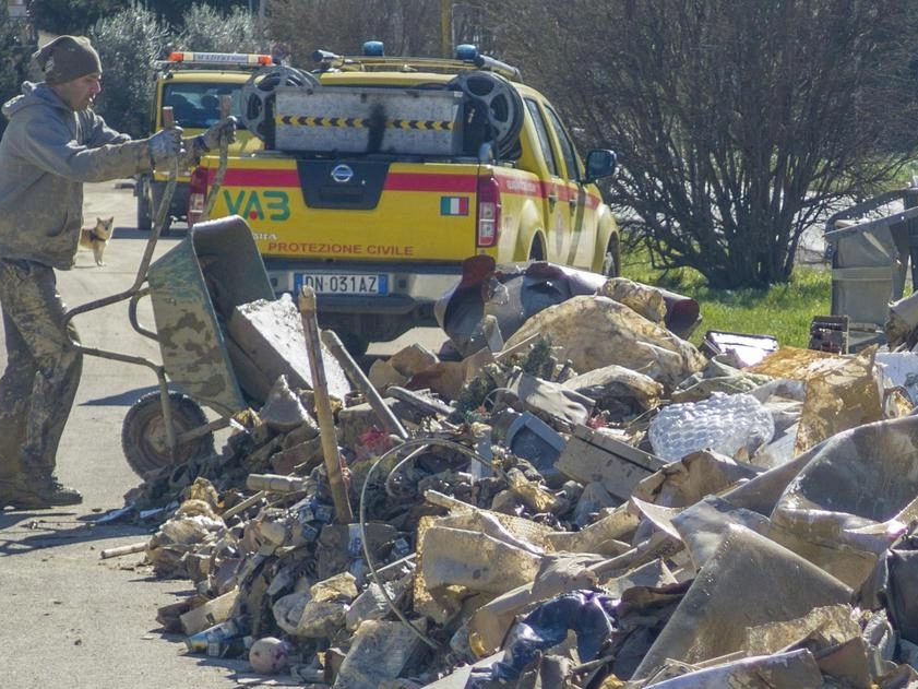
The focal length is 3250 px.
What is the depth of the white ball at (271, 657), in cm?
1025.0
